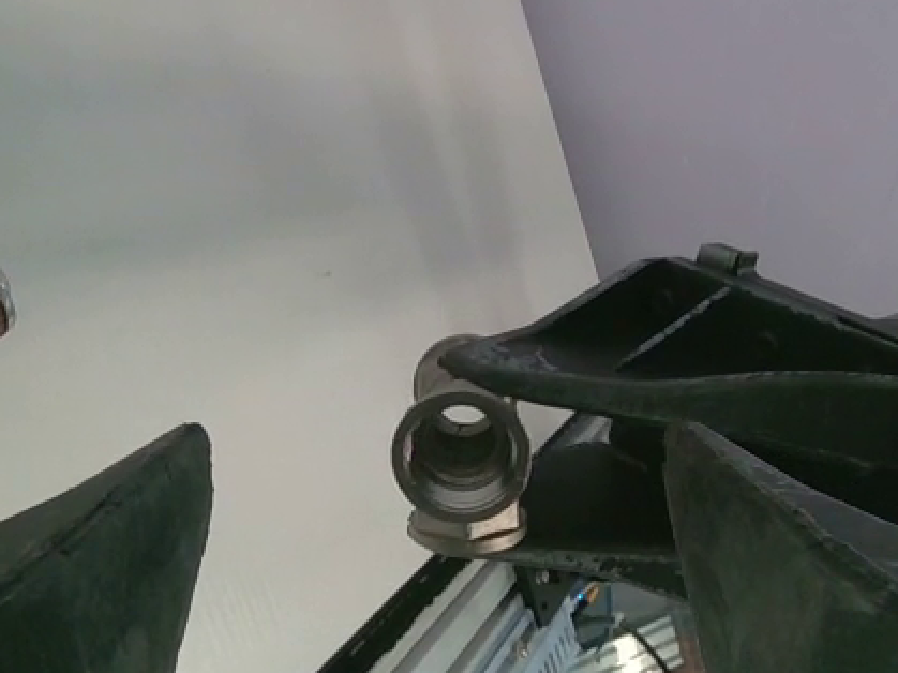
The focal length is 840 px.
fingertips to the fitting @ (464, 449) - 15 mm.
